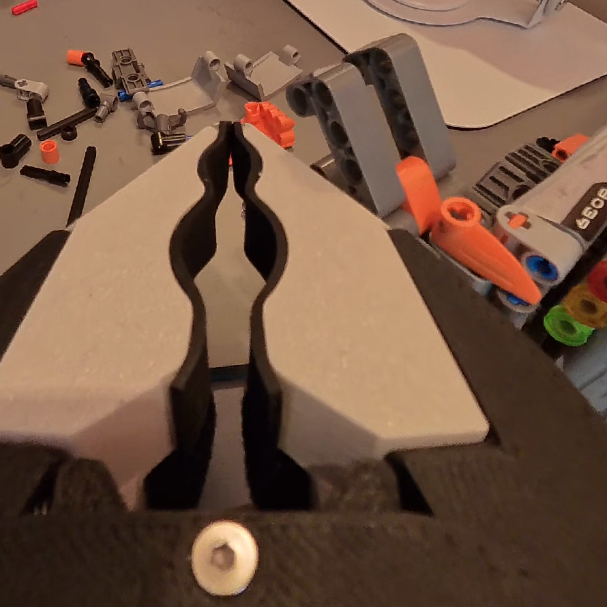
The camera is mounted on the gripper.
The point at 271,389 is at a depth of 7.5 centimeters.
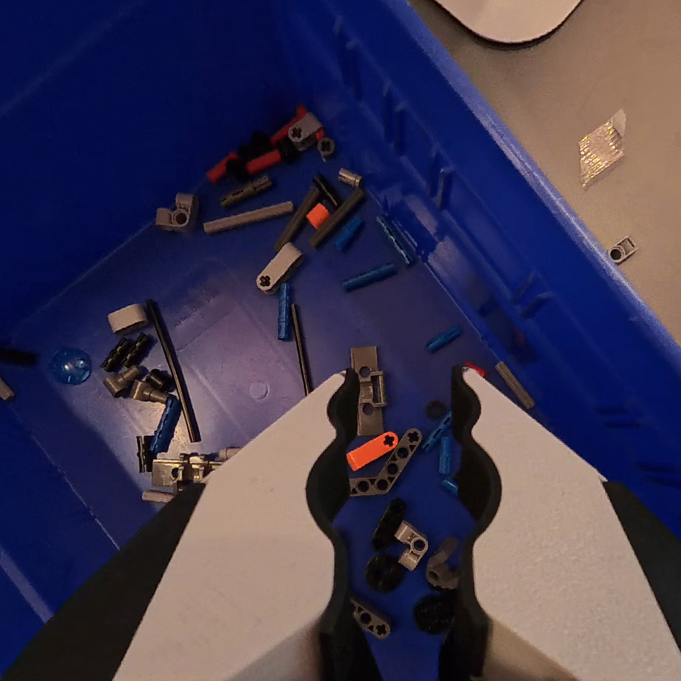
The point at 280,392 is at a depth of 23.6 centimeters.
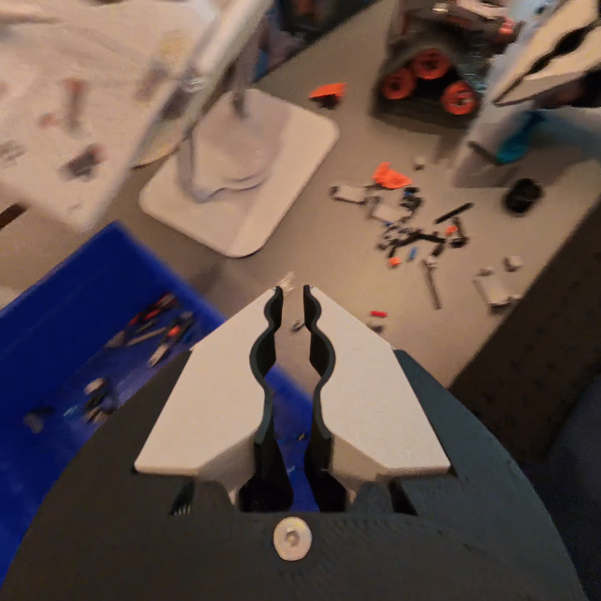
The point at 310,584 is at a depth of 4.1 centimeters.
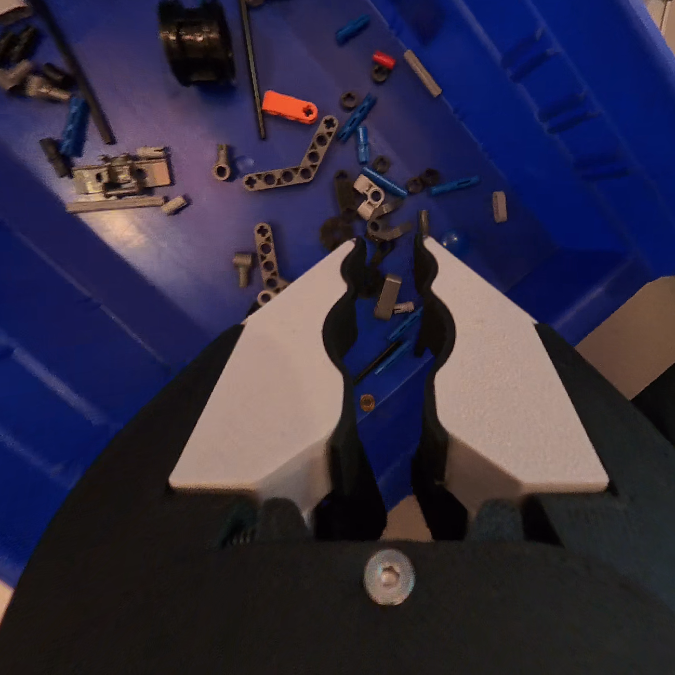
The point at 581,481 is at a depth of 6.2 centimeters.
